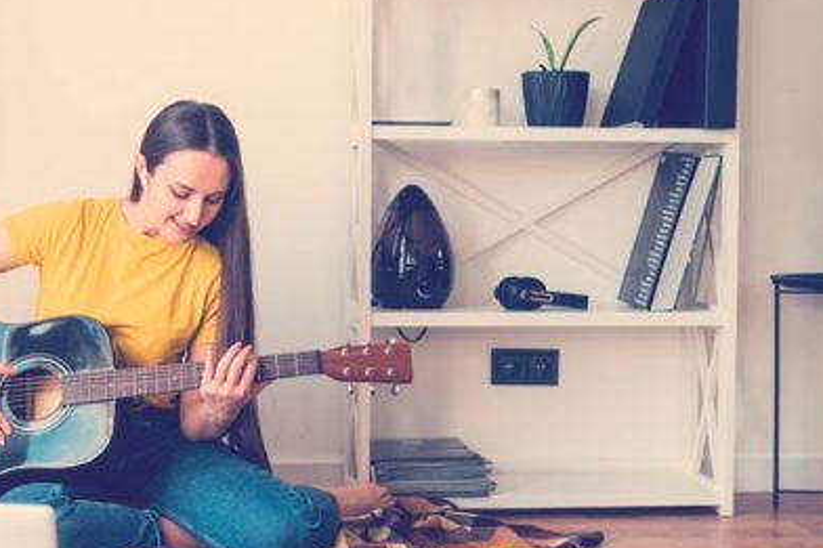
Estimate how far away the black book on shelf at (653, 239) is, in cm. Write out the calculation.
Opposite edges: (681, 152), (629, 307)
Physical span: about 32.8 cm
Apparent span = sqrt((681 - 629)^2 + (307 - 152)^2) = 163 px
Focal length: about 1680 px
Depth = focal length * physical span / apparent span = 1680 * 32.8 / 163 = 338.1 cm
